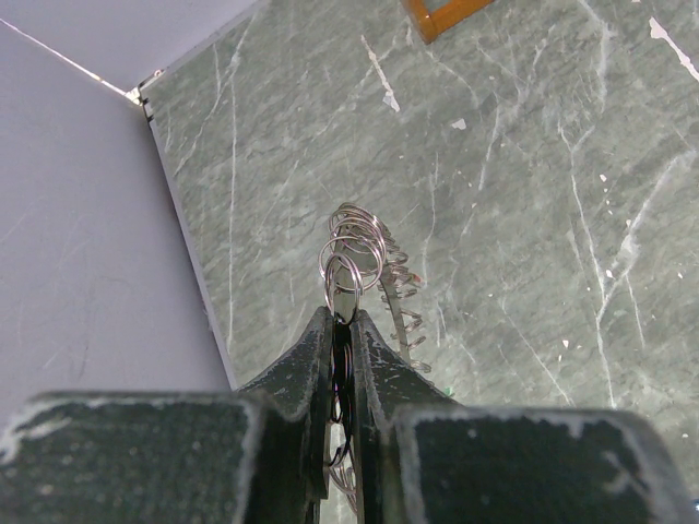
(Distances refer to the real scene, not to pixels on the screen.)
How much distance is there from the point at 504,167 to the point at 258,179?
263 mm

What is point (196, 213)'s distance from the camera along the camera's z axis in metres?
0.510

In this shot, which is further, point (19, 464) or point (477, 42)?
point (477, 42)

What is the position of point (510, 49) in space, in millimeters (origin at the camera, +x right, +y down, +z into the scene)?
(156, -207, 407)

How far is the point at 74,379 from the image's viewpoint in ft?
1.099

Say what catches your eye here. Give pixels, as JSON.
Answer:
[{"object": "keyring", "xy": [355, 257]}]

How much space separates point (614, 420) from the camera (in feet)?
0.109

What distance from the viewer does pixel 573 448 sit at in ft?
0.105

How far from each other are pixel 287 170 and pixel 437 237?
183mm

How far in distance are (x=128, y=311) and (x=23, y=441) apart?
42.9 cm

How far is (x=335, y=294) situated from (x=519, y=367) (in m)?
0.276

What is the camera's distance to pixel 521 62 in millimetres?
402

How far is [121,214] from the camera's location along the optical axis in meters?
0.471

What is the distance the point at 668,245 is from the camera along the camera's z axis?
34.0 centimetres

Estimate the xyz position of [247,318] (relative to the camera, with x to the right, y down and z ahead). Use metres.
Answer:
(-0.110, 0.058, 0.464)

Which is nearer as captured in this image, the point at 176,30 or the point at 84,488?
the point at 84,488

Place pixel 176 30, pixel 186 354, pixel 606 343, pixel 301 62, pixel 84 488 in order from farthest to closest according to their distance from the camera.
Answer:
1. pixel 176 30
2. pixel 301 62
3. pixel 186 354
4. pixel 606 343
5. pixel 84 488

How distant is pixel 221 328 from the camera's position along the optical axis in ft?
1.560
